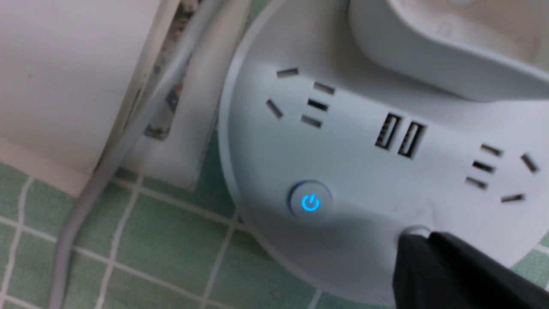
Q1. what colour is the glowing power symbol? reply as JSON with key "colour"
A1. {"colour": "blue"}

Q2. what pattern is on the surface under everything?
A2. Tile-like grid of pale lines

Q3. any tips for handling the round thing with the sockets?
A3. Keep metal and liquids away from the socket slots, and unplug it before moving it.

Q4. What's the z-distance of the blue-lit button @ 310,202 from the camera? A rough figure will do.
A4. 14 cm

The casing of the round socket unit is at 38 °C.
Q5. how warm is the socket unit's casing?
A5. The socket unit's casing is at 38 °C.

